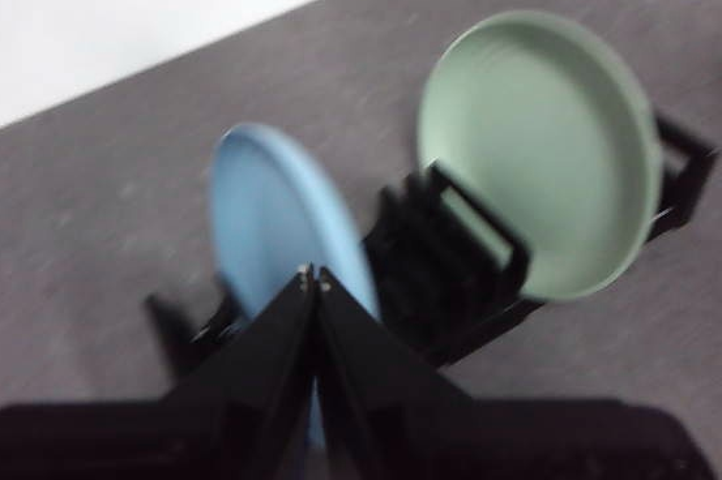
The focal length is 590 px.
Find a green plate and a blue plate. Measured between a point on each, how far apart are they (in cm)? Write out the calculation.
Green plate: at (535, 149), depth ≈ 43.9 cm
Blue plate: at (280, 226), depth ≈ 40.5 cm
Offset in the image plane ≈ 19.5 cm
Depth offset = 43.9 - 40.5 = 3.4 cm
Straight-line distance = √(offset in the image plane² + depth offset²) = √(19.5² + 3.4²) = 19.8 cm
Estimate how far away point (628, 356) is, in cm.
40.9
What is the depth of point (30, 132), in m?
0.71
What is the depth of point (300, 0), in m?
0.81
